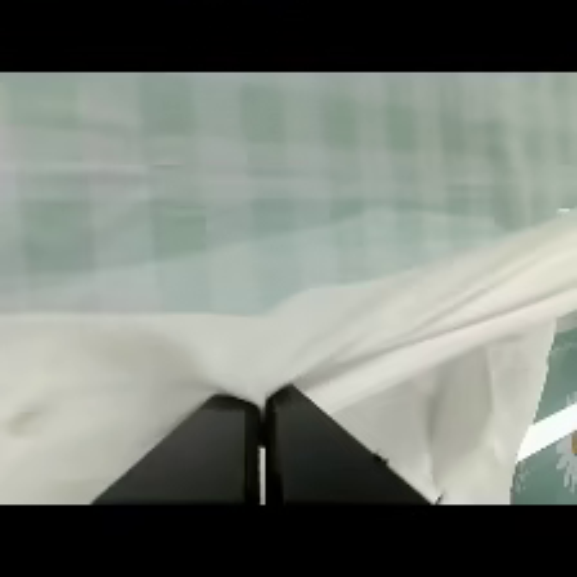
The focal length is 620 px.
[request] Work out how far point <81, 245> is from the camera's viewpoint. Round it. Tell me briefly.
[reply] I'd say 33 centimetres.
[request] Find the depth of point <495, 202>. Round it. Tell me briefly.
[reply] It's about 57 centimetres away.
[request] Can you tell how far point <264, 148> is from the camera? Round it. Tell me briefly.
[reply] About 41 centimetres from the camera.
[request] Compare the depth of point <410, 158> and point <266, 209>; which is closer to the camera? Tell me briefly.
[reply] I'd say point <266, 209>.
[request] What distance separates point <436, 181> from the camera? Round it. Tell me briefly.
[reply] Depth: 52 centimetres.
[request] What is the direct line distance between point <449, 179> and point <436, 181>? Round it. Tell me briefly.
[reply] About 2 centimetres apart.
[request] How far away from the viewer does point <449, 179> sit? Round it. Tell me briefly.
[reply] About 53 centimetres from the camera.
